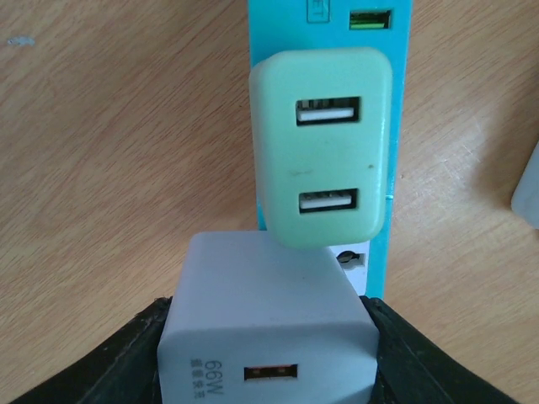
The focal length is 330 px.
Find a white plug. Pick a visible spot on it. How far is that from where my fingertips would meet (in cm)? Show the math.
Where the fingertips would meet: pixel (268, 316), depth ≈ 9.5 cm
White plug: pixel (268, 326), depth ≈ 7.0 cm
Forward = object depth - fingertip depth = 7.0 - 9.5 = -2.5 cm
Right of the fingertips ≈ 0.0 cm
Down from the fingertips ≈ -0.7 cm
Distance = sqrt(forward^2 + right^2 + down^2) = sqrt((-2.5)^2 + 0.0^2 + (-0.7)^2) = 2.6 cm
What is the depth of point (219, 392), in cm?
7.2
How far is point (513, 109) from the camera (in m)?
0.137
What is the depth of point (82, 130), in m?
0.134
